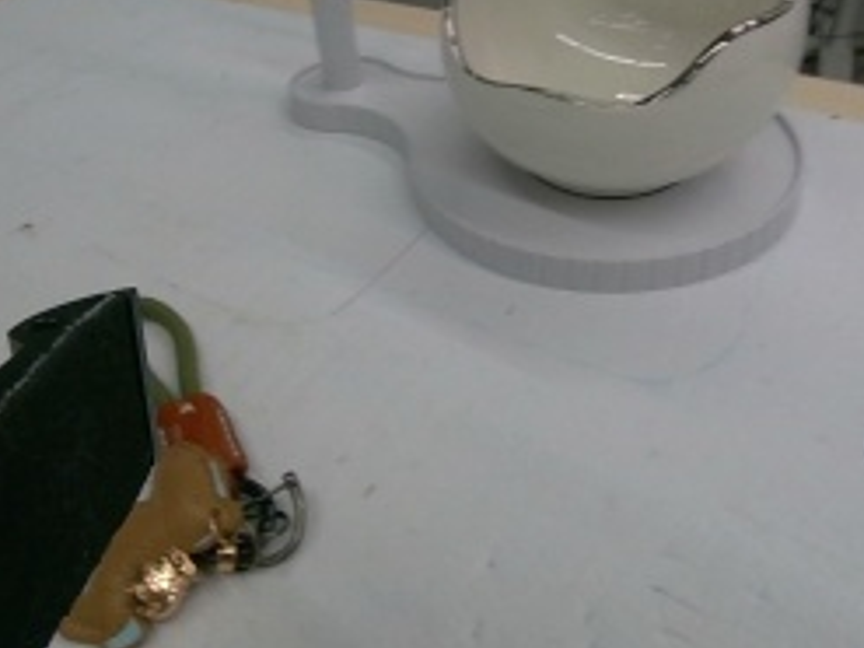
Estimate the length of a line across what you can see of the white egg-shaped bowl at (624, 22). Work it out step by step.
Actual size ≈ 12.7 cm
Opposite edges: (442, 31), (806, 31)
Size in pixels = 806 − 442 = 364 px
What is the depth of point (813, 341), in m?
0.258
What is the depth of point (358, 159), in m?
0.369
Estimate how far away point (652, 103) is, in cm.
24.5
